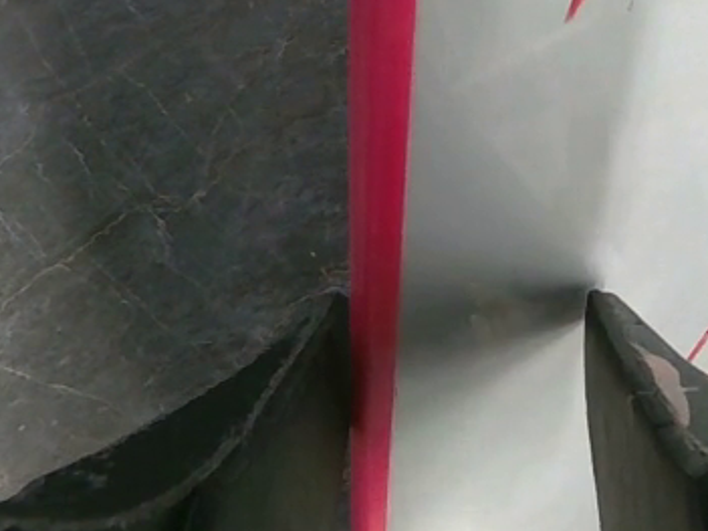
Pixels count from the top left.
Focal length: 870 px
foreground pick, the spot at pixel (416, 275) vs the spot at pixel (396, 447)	spot at pixel (416, 275)
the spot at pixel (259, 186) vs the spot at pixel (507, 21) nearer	spot at pixel (507, 21)
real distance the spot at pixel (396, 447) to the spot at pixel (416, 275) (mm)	44
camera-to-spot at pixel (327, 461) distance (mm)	117
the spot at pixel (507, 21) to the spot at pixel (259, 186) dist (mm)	174
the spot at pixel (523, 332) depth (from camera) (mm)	143
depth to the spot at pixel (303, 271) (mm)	269
